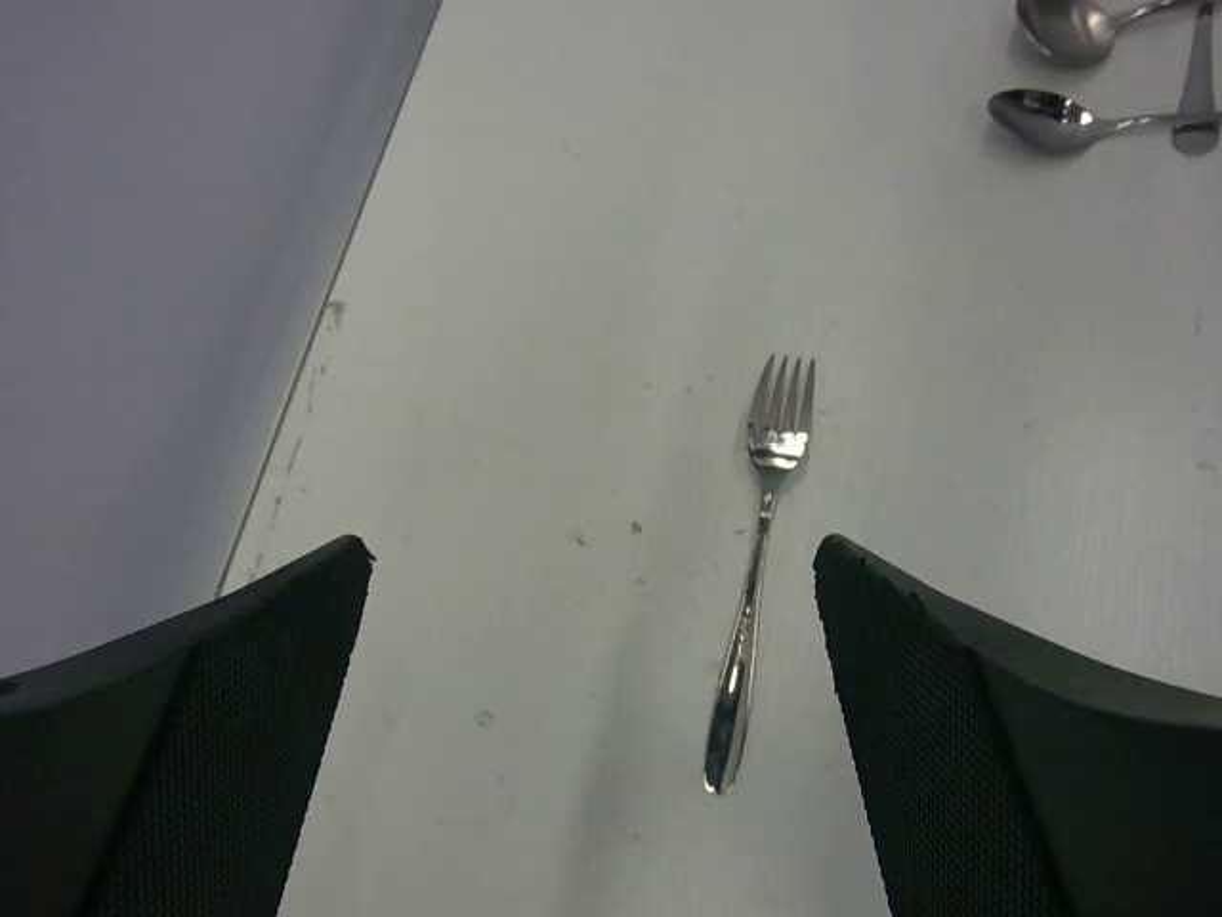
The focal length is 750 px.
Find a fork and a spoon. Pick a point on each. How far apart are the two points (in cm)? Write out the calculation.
Fork: at (783, 405), depth ~ 33.9 cm
Spoon: at (1075, 33), depth ~ 33.5 cm
Difference across the image ~ 21.6 cm
Depth difference = 33.9 - 33.5 = 0.4 cm
Distance = sqrt(difference across the image**2 + depth difference**2) = sqrt(21.6**2 + 0.4**2) = 21.6 cm
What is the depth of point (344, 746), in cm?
34.1
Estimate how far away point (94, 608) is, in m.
0.36
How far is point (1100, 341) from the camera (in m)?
0.31
